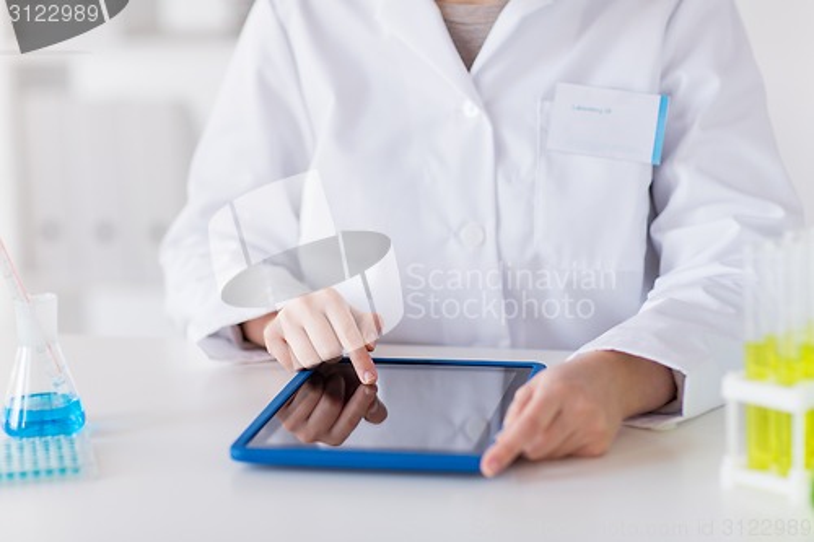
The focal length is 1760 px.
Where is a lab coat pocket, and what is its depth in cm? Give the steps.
Location: (588, 205)
Edges: (538, 106), (629, 267)
Size in pixels = √((629 - 538)² + (267 - 106)²) = 185 px
Physical size ≈ 18.5 cm
Depth = focal length · physical size / size in pixels = 1760 · 18.5 / 185 = 176.0 cm
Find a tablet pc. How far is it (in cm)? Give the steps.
Location: (385, 417)
Edges: (231, 446), (541, 368)
Size in pixels = √((541 - 231)² + (446 - 368)²) = 320 px
Physical size ≈ 24.7 cm
Depth = focal length · physical size / size in pixels = 1760 · 24.7 / 320 = 135.8 cm
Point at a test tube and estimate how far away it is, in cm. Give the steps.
Location: (757, 355)
Edges: (756, 246), (759, 469)
Size in pixels = √((759 - 756)² + (469 - 246)²) = 223 px
Physical size ≈ 15.4 cm
Depth = focal length · physical size / size in pixels = 1760 · 15.4 / 223 = 121.5 cm
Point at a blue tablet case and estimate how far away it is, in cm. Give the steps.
Location: (362, 456)
Edges: (231, 453), (544, 368)
Size in pixels = √((544 - 231)² + (453 - 368)²) = 324 px
Physical size ≈ 23.5 cm
Depth = focal length · physical size / size in pixels = 1760 · 23.5 / 324 = 127.7 cm
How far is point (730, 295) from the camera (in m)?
1.529
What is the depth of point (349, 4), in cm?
179.6
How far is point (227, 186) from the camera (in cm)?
180.0
